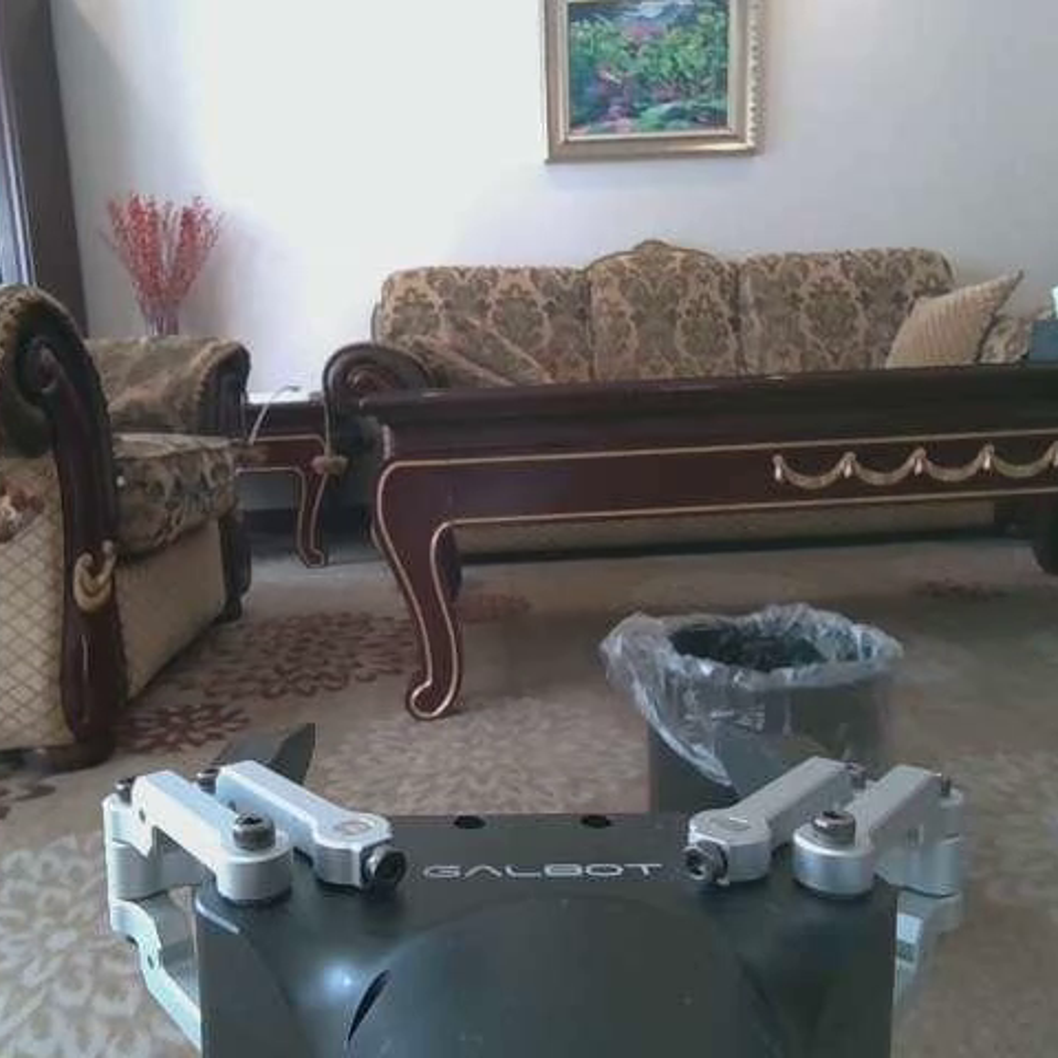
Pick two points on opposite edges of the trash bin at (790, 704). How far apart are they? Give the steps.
True size ≈ 20.2 cm
Edge pixels: (644, 714), (888, 698)
Apparent size = √((888 − 644)² + (714 − 698)²) = 245 px
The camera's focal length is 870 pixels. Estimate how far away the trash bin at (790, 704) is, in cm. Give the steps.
Depth = focal length × true size ÷ apparent size = 870 × 20.2 ÷ 245 = 71.7 cm
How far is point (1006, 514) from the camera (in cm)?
248.5
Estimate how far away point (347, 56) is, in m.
3.185
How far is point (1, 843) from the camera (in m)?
1.033
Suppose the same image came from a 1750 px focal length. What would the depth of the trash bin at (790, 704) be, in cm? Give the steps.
Depth = focal length × true size ÷ apparent size = 1750 × 20.2 ÷ 245 = 144.3 cm
